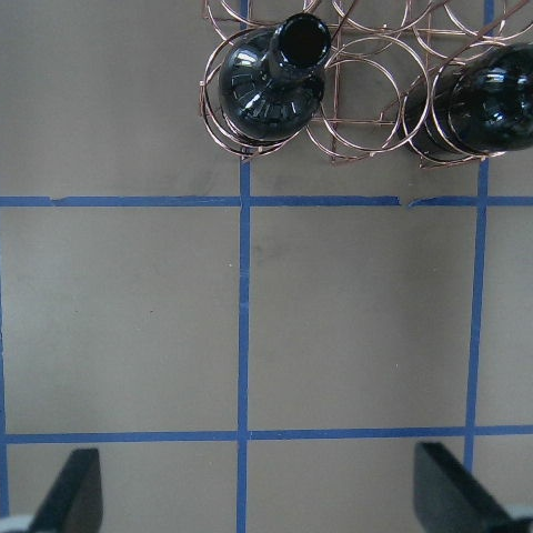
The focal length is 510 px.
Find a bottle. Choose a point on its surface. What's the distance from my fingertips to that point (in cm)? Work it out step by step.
Where the fingertips would meet: pixel (254, 456), depth ≈ 16.0 cm
Bottle: pixel (265, 110), depth ≈ 33.0 cm
Ahead = object depth - fingertip depth = 33.0 - 16.0 = 17.0 cm
Right of the fingertips ≈ 1.9 cm
Down from the fingertips ≈ -15.8 cm
Total distance = √(ahead² + right² + down²) = √(17.0² + 1.9² + (-15.8)²) = 23.3 cm
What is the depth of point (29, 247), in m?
0.500
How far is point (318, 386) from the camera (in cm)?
52.5
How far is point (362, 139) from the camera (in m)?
0.502
